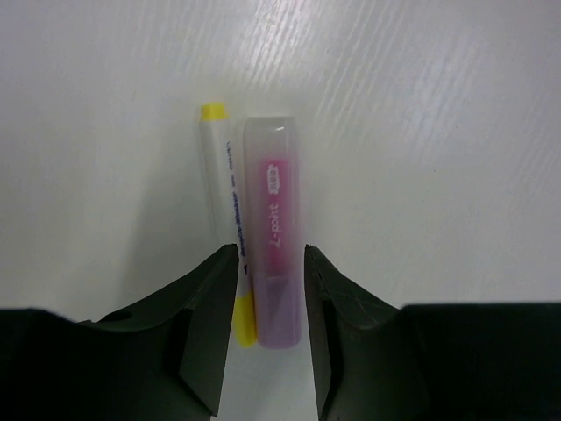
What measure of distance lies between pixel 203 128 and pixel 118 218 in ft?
0.196

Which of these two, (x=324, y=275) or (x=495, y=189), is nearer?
(x=324, y=275)

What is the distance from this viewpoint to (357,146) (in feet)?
0.538

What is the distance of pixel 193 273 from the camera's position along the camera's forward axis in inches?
4.30

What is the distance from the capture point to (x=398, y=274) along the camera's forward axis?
18.6 centimetres

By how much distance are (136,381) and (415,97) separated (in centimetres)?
15.7

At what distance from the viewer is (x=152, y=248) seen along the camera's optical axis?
6.64 inches

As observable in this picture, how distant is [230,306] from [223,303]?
0.019 meters

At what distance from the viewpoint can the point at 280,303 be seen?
0.170m

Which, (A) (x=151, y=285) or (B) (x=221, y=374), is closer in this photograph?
(B) (x=221, y=374)

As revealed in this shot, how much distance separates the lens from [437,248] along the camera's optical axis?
0.183 m

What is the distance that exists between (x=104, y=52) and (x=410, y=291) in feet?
0.620

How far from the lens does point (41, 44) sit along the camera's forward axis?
0.140 meters

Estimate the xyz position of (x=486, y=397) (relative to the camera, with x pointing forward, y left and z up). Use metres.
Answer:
(0.029, -0.017, -0.016)

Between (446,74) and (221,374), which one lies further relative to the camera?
(446,74)

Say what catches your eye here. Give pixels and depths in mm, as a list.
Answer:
- lilac marker (273,228): 158 mm

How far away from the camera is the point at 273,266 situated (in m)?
0.164

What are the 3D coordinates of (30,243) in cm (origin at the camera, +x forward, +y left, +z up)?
(16.2, 12.1, -1.6)
